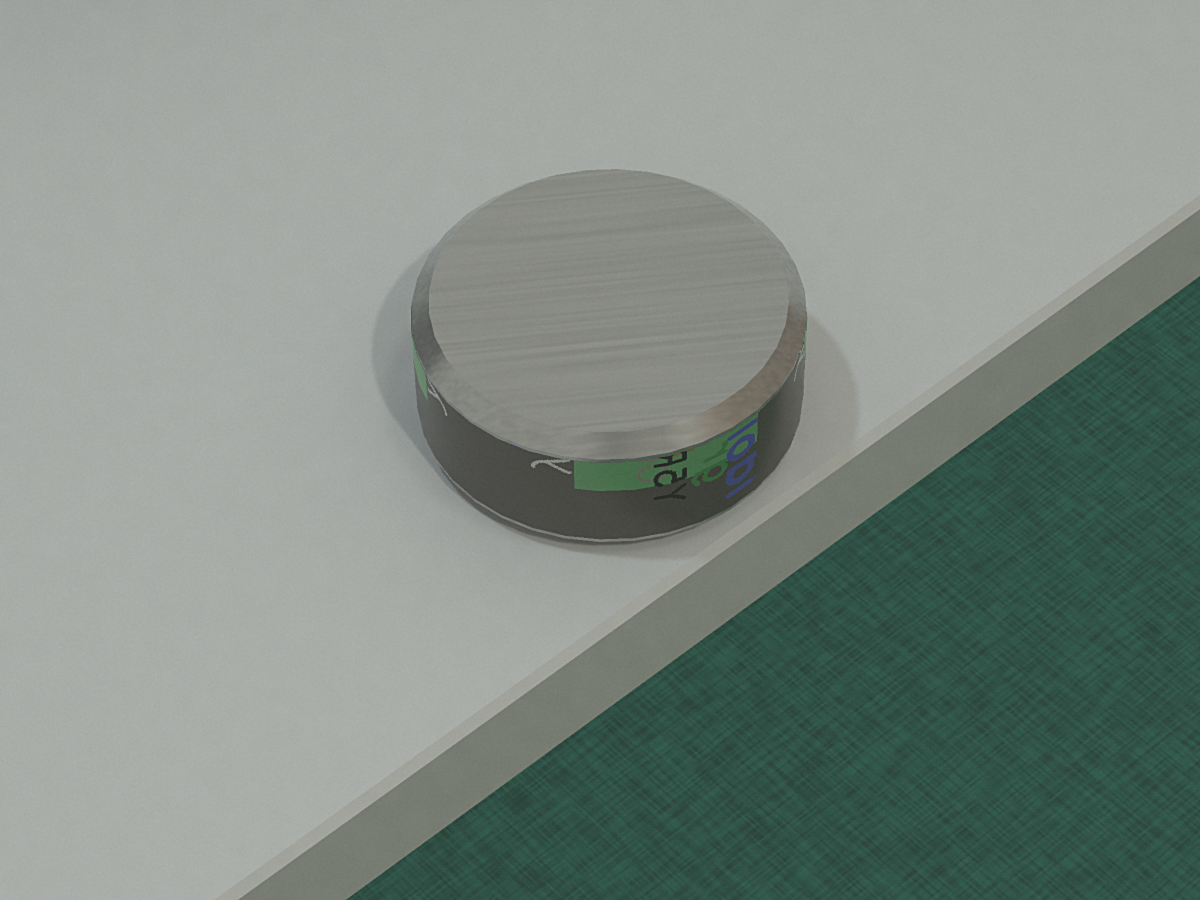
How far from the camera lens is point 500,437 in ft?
2.301

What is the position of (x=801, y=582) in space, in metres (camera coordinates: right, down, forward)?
(0.097, 0.064, 1.621)

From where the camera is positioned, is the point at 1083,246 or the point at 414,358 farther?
the point at 1083,246

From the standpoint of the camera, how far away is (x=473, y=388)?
2.311 ft

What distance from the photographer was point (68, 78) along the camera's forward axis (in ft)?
2.684

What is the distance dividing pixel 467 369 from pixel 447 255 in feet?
0.110

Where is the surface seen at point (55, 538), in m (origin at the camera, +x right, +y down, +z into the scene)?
(-0.117, 0.019, 0.725)

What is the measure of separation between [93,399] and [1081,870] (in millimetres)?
854

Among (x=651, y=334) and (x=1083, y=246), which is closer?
(x=651, y=334)

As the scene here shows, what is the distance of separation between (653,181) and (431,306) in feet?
0.198

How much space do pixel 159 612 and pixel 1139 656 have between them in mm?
947

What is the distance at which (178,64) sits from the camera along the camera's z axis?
82.1 cm

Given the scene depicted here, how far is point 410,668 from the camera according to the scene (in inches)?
27.60

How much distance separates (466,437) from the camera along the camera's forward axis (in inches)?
27.96

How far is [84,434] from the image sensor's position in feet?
2.440

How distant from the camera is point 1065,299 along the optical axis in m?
0.768
